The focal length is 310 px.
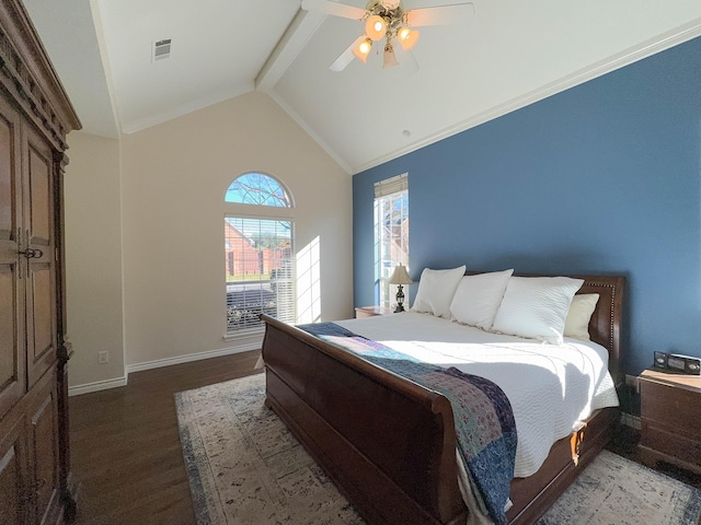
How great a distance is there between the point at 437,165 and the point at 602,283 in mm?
2084

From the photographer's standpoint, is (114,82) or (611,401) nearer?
(611,401)

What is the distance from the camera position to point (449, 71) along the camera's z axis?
9.58 feet

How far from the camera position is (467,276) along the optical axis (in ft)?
10.0

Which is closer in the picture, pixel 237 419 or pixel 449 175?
pixel 237 419

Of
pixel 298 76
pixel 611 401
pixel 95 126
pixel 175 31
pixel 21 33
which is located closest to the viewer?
pixel 21 33

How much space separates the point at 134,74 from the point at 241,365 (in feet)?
9.95

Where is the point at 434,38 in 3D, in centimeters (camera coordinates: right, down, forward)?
(74, -197, 274)

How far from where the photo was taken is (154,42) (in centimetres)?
241

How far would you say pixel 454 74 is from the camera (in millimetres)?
2930

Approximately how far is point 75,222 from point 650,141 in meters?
4.81

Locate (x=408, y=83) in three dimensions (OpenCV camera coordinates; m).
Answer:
(0.60, -1.87, 3.24)

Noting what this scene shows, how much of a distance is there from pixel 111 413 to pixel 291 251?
107 inches

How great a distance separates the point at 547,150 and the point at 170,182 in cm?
397

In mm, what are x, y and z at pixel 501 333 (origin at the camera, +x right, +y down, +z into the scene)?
(1172, 550, 2420)

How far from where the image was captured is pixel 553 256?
271 centimetres

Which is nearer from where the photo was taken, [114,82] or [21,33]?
[21,33]

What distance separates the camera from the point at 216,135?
394 cm

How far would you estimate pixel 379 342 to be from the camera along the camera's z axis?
2.17m

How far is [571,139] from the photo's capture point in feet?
8.45

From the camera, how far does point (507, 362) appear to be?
1713mm

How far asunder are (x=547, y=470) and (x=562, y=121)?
8.54ft

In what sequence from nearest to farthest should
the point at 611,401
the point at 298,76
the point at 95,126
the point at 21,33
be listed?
1. the point at 21,33
2. the point at 611,401
3. the point at 95,126
4. the point at 298,76
